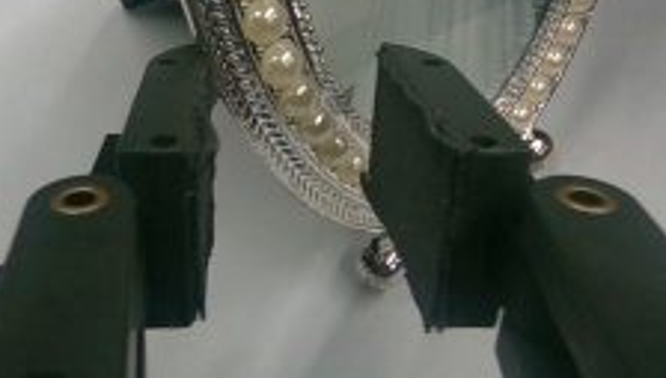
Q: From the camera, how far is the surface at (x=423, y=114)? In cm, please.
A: 8.5
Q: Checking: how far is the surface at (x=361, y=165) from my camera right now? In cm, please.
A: 11.3
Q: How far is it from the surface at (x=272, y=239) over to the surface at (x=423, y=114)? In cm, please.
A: 8.2
